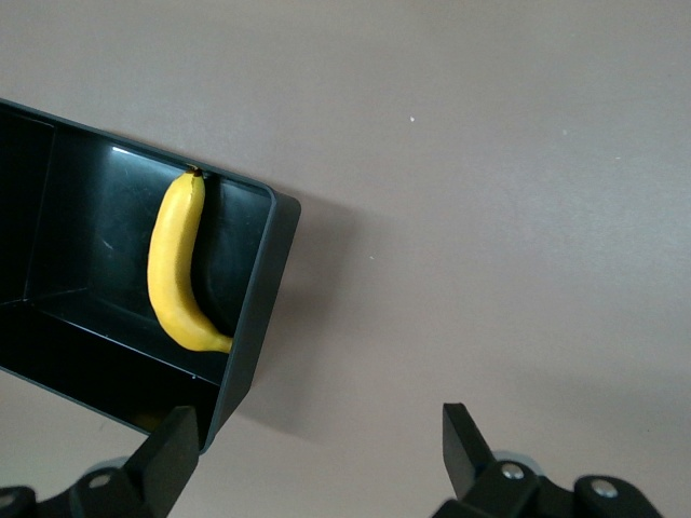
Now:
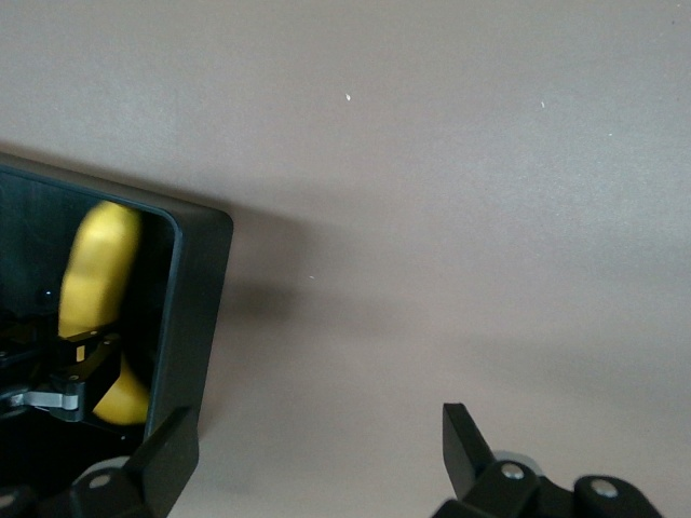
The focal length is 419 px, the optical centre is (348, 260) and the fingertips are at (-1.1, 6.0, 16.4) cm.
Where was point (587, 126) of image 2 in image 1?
[599, 151]
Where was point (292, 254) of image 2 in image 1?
[348, 238]
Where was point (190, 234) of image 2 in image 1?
[281, 208]
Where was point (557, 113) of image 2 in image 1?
[576, 139]
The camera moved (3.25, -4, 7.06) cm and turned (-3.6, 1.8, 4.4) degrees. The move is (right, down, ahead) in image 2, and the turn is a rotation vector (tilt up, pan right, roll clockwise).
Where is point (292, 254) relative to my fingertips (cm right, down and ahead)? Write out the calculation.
In image 1: (348, 238)
Lens distortion: small
Without the rotation = (348, 238) rotated by (3.6, -1.8, -4.4) degrees = (332, 212)
Parallax in y = 212 - 254 = -42 px
Pixels from centre = 212 - 260 = -48 px
Depth = (focal length * move down - pixels from centre * move ahead) / parallax = (419 * (-4) - (-48) * 7.06) / (-42) = (-1676 - (-338.88)) / (-42) = -1337.12 / (-42) = 31.8 cm
Right of the camera = (x - centre x) * depth / focal length = (292 - 348) * 31.8 / 419 = -4.3 cm
Down from the camera = (y - centre y) * depth / focal length = (254 - 260) * 31.8 / 419 = -0.5 cm
From the fingertips = (right, down, depth) - fingertips = (-4.3, -0.5, 31.8) - (-1.1, 6.0, 16.4) = (-3.2, -6.5, 15.4) cm
Between the fingers? no
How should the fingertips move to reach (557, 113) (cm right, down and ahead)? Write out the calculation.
In image 1: (576, 139)
Lens distortion: small
Without the rotation = (576, 139) rotated by (3.6, -1.8, -4.4) degrees = (553, 95)
Parallax in y = 95 - 113 = -18 px
Pixels from centre = 95 - 260 = -165 px
Depth = (focal length * move down - pixels from centre * move ahead) / parallax = (419 * (-4) - (-165) * 7.06) / (-18) = (-1676 - (-1164.9)) / (-18) = -511.1 / (-18) = 28.4 cm
Right of the camera ≈ 14.3 cm
Down from the camera ≈ -10.0 cm
From the fingertips = (right, down, depth) - fingertips = (14.3, -10.0, 28.4) - (-1.1, 6.0, 16.4) = (15.4, -16.0, 12.0) cm
Between the fingers? no
